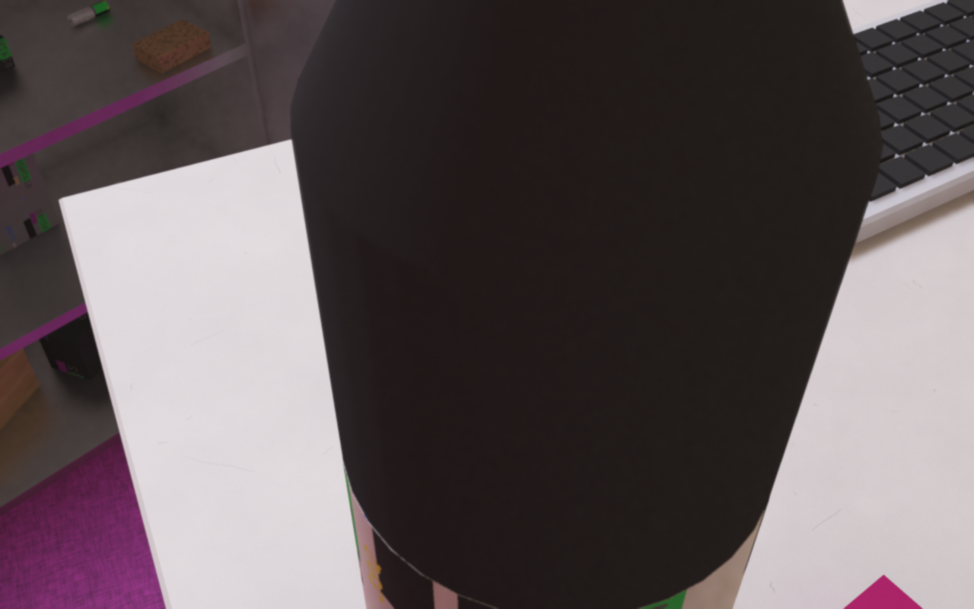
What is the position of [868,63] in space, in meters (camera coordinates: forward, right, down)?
(0.562, 0.206, -0.130)

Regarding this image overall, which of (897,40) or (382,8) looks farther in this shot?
(897,40)

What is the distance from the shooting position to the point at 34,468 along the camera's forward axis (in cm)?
137.6

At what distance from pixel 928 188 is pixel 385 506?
39.4cm

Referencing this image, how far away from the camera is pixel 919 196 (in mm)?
487

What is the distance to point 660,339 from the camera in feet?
0.434

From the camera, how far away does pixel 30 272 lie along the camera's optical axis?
1.299 meters

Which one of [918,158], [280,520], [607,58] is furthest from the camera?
[918,158]

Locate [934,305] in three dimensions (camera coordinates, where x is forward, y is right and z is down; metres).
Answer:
(0.455, 0.196, 0.001)

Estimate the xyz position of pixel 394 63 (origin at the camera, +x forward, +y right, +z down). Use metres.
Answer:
(0.129, -0.011, -0.030)

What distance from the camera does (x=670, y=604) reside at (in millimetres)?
186

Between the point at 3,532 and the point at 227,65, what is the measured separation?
657mm

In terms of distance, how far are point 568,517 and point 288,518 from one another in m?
0.238

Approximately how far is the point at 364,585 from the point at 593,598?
2.83 inches

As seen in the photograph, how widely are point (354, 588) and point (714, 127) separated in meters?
0.273

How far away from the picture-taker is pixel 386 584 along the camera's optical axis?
8.04 inches

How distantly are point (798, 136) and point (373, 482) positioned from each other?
94mm

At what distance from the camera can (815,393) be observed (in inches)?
16.52

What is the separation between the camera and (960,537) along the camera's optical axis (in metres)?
0.372

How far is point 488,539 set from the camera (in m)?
0.168

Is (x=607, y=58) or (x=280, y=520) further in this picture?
(x=280, y=520)

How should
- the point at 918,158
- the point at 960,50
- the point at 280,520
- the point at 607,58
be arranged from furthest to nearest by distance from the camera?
the point at 960,50, the point at 918,158, the point at 280,520, the point at 607,58

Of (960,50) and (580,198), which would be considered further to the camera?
(960,50)
